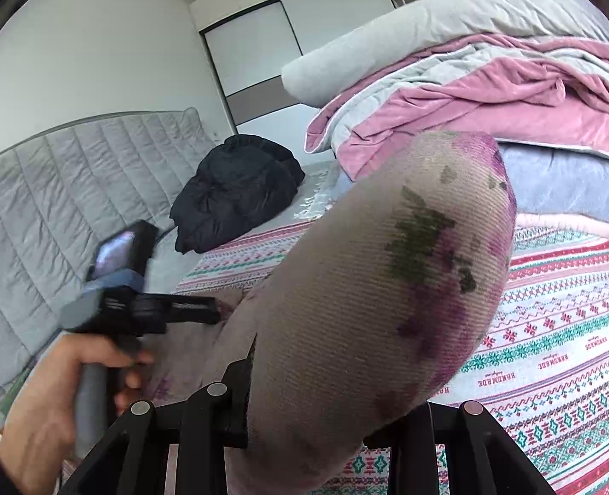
1. Is the point at (317, 439) in excess of 4 cm from the lens?
Options: No | Yes
Yes
2. what depth is the point at (169, 89) at
Options: 62.9 cm | 125.3 cm
125.3 cm
3. Is the point at (508, 414) less than 10 cm out from the lens?
Options: Yes | No
No
4. Report the depth value at the point at (87, 200).
Options: 29.3 cm | 139.3 cm | 63.9 cm | 303.5 cm
63.9 cm
5. Estimate the distance between the camera and the point at (134, 193).
Options: 152.4 cm | 83.9 cm
83.9 cm
6. Checking: how far is the point at (440, 276) from my camera right now?
Options: 2.4 cm | 5.1 cm | 1.1 cm | 0.5 cm
5.1 cm
